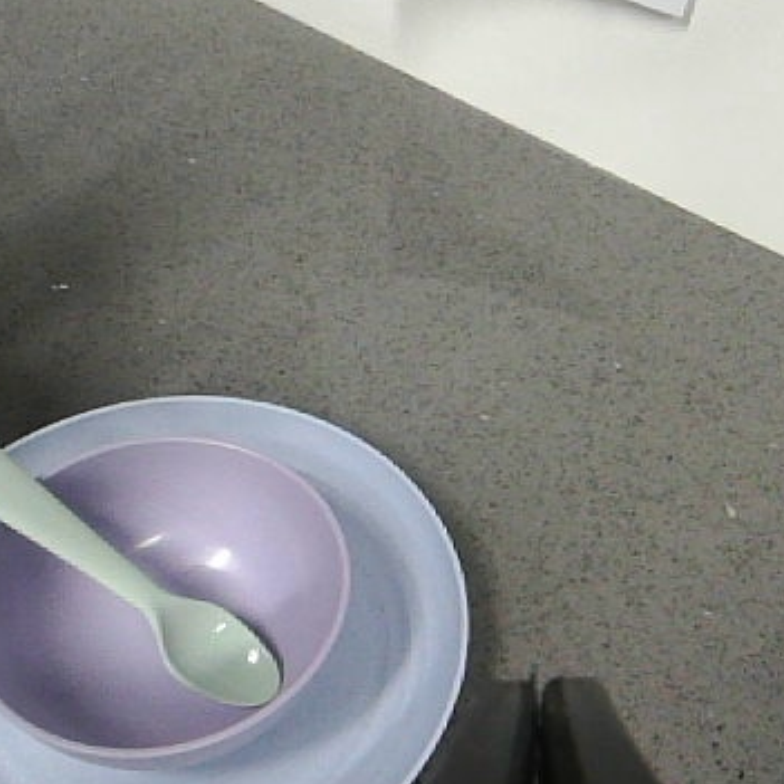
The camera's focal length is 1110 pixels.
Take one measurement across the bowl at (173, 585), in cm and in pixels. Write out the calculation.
Real span ≈ 13.4 cm
Edge pixels: (21, 726), (296, 473)
Span in pixels = √((296 − 21)² + (726 − 473)²) = 374 px
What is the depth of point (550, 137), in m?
0.69
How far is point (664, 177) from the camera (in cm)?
66.0
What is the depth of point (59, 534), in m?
0.41
